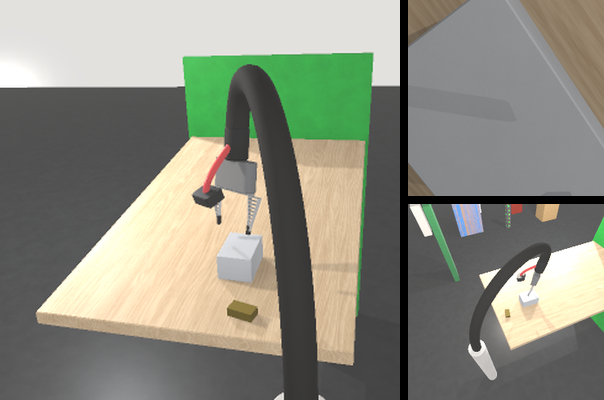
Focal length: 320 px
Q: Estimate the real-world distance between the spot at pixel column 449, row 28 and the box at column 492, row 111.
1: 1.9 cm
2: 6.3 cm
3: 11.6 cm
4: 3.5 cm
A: 4
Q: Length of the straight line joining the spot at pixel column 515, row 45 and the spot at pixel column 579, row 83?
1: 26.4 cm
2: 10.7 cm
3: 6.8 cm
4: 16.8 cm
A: 3
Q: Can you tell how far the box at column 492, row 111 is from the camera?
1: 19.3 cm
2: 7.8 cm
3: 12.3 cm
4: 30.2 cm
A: 3
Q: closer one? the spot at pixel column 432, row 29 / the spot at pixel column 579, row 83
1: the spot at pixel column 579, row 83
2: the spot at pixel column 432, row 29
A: 2
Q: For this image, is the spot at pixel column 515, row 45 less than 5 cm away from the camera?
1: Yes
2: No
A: 2
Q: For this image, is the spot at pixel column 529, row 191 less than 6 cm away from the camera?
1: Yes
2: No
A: 2
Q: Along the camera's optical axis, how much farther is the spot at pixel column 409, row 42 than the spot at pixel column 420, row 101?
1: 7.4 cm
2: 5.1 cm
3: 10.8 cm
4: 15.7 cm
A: 2
